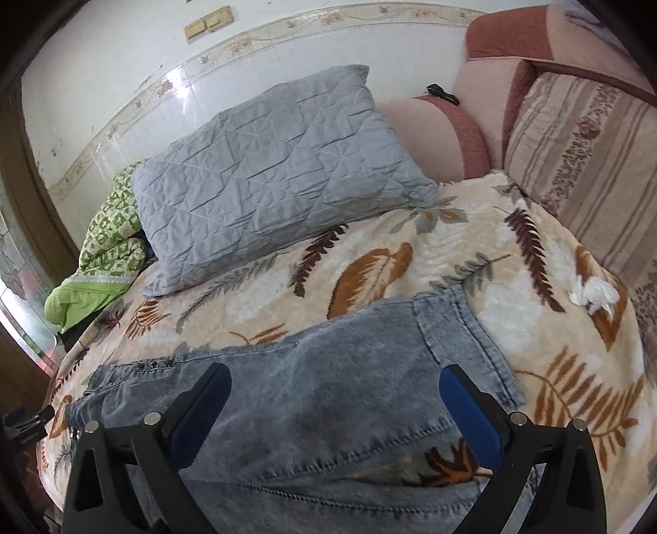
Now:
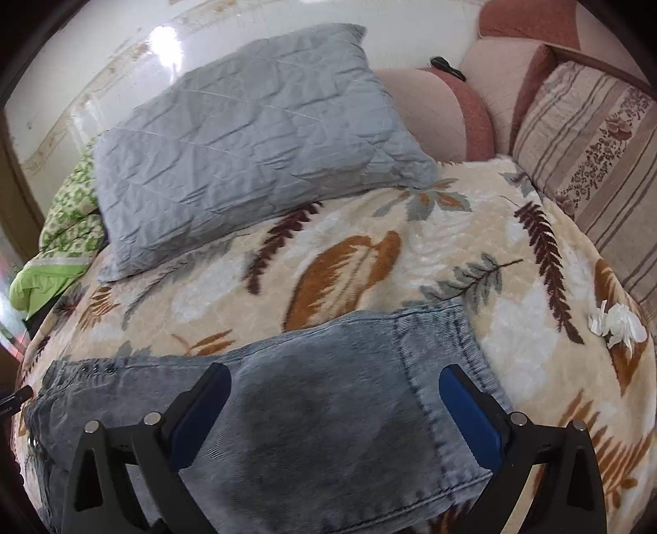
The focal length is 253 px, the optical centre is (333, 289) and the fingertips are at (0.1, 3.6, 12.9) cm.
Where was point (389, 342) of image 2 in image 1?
[408, 318]
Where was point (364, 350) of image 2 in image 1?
[389, 324]
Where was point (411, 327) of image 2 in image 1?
[423, 307]
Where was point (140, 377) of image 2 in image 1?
[201, 366]
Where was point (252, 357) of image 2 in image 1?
[302, 341]
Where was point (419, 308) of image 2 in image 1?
[429, 294]
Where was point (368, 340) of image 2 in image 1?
[393, 317]
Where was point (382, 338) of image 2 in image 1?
[403, 315]
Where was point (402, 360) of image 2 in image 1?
[418, 329]
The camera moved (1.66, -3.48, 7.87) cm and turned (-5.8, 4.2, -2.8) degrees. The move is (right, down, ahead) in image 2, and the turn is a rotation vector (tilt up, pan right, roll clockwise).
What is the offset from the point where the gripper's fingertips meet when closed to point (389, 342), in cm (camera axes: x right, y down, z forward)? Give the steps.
In image 1: (408, 318)
Lens distortion: small
Without the rotation = (408, 318) rotated by (5.8, -4.2, 2.8) degrees = (387, 295)
Disparity in y = 295 - 342 = -47 px
Pixels from centre = 295 - 289 = 6 px
Depth = (focal length × move down - pixels from centre × move ahead) / disparity = (253 × (-3.48) - 6 × 7.87) / (-47) = (-880.44 - 47.22) / (-47) = -927.66 / (-47) = 19.7 cm
Right of the camera ≈ 4.6 cm
Down from the camera ≈ 4.3 cm
Offset = (right, down, depth) - fingertips = (4.6, 4.3, 19.7) - (0.1, 3.6, 12.9) = (4.5, 0.7, 6.8) cm
Between the fingers? no
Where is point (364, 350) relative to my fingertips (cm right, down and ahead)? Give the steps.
In image 1: (389, 324)
Lens distortion: small
Without the rotation = (389, 324) rotated by (5.8, -4.2, 2.8) degrees = (368, 300)
Disparity in y = 300 - 350 = -50 px
Pixels from centre = 300 - 289 = 11 px
Depth = (focal length × move down - pixels from centre × move ahead) / disparity = (253 × (-3.48) - 11 × 7.87) / (-50) = (-880.44 - 86.57) / (-50) = -967.01 / (-50) = 19.3 cm
Right of the camera = (x - centre x) × depth / focal length = (364 - 333) × 19.3 / 253 = 2.4 cm
Down from the camera = (y - centre y) × depth / focal length = (350 - 289) × 19.3 / 253 = 4.7 cm
Offset = (right, down, depth) - fingertips = (2.4, 4.7, 19.3) - (0.1, 3.6, 12.9) = (2.3, 1.1, 6.4) cm
Between the fingers? no
